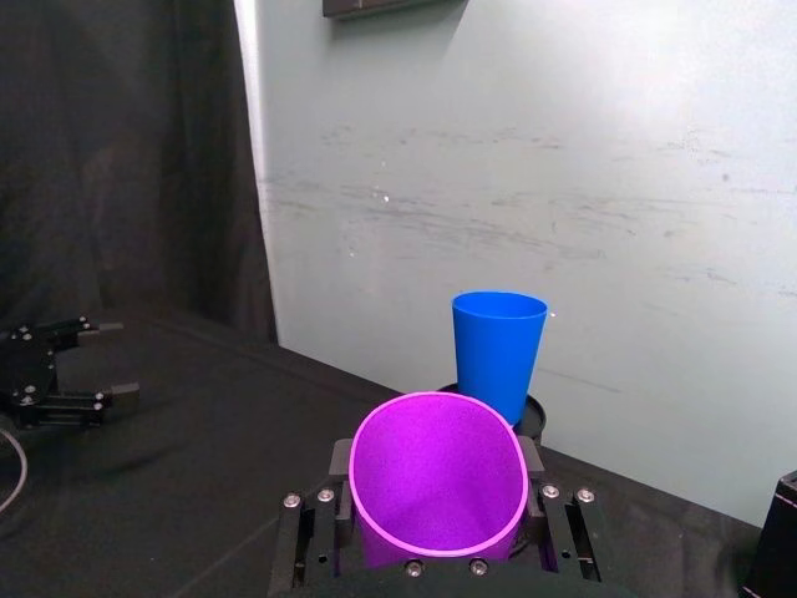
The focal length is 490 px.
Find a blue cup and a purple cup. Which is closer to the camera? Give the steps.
Blue cup: pixel (499, 324), depth ≈ 30.2 cm
Purple cup: pixel (438, 480), depth ≈ 17.4 cm
Compare the depths: 17.4 < 30.2
Closer: purple cup
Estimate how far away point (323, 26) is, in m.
0.867
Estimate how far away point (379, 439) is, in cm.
16.3
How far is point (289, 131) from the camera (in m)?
0.985
